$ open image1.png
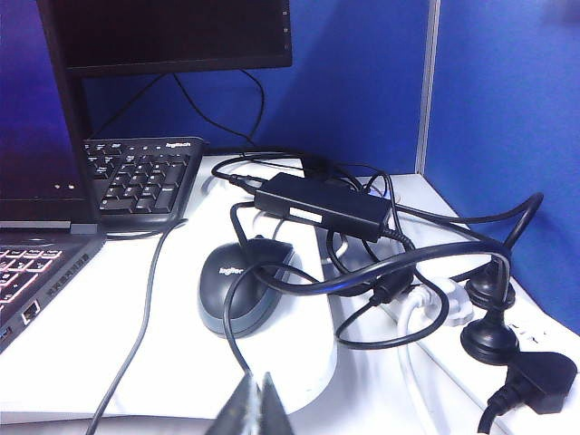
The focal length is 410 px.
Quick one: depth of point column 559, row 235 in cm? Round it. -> 33
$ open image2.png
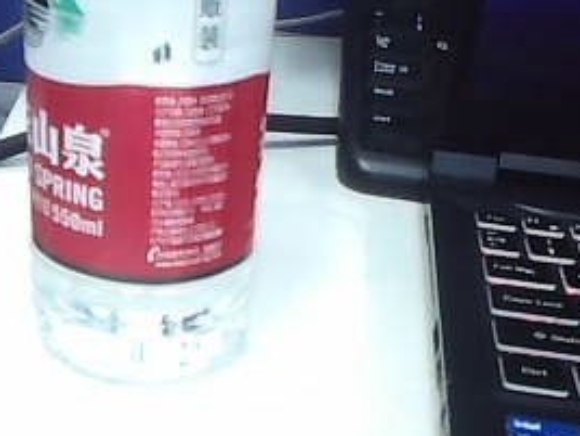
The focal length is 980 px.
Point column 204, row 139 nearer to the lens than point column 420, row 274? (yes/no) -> Yes.
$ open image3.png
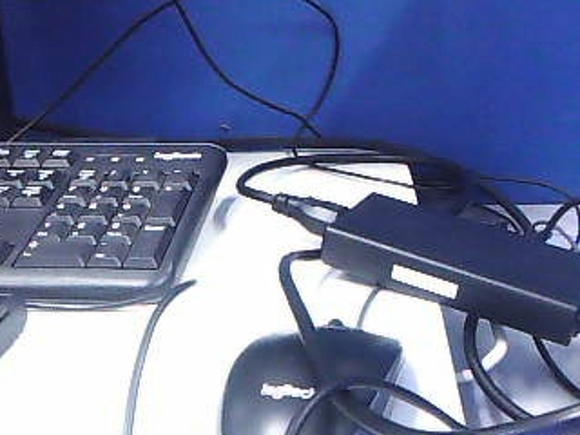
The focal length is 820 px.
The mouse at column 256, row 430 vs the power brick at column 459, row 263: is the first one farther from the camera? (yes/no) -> No.
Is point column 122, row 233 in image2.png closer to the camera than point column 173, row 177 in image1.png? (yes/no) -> Yes.
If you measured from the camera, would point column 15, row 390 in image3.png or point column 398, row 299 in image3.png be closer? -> point column 15, row 390 in image3.png
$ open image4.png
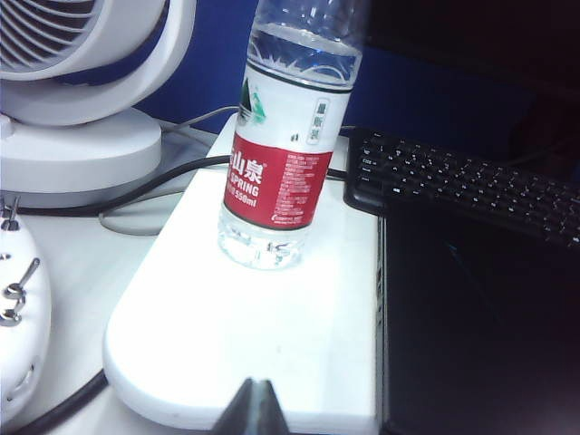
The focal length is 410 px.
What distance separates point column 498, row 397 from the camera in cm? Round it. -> 22
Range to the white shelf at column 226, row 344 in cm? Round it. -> 22
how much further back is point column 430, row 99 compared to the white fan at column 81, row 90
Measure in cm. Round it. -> 16
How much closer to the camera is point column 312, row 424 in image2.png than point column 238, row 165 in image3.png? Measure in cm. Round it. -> 35
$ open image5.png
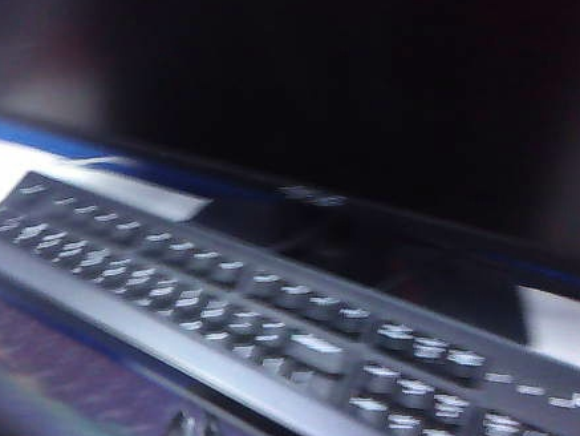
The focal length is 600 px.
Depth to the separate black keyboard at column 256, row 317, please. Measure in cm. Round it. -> 38
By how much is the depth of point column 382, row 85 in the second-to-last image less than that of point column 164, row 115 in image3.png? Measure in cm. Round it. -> 13
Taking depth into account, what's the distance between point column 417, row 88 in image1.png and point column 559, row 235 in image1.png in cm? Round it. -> 38
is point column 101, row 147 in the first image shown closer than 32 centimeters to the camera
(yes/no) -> No.
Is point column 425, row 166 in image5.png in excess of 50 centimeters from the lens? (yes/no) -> No.
